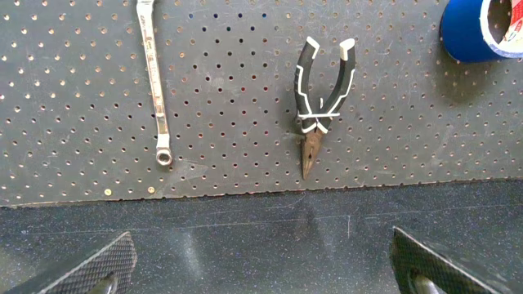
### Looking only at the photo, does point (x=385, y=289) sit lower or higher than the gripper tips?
lower

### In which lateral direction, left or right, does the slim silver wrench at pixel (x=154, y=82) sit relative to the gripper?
left

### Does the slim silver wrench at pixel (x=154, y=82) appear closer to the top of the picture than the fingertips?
yes

